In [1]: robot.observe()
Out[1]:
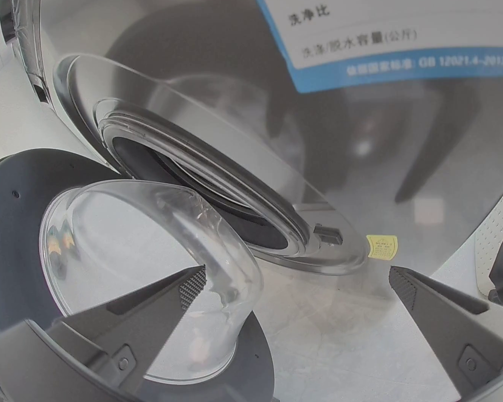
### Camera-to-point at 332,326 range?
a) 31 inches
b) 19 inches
b

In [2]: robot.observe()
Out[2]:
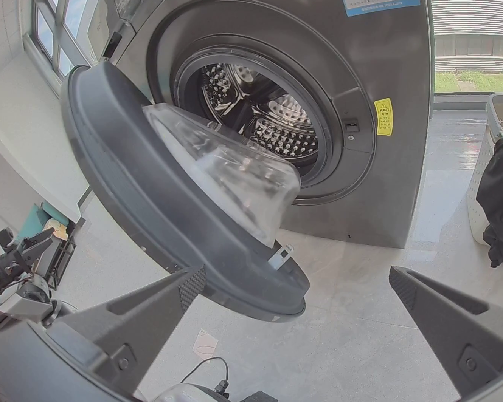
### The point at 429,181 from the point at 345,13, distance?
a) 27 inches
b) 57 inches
a

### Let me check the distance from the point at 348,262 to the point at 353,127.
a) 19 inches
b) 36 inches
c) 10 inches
a

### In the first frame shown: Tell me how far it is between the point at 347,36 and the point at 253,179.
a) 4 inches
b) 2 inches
a

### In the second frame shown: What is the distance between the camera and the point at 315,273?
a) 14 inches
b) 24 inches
b

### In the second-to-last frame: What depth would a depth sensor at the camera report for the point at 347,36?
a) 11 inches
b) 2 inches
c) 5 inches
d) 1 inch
d

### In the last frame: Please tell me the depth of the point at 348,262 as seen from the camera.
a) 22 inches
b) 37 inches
a

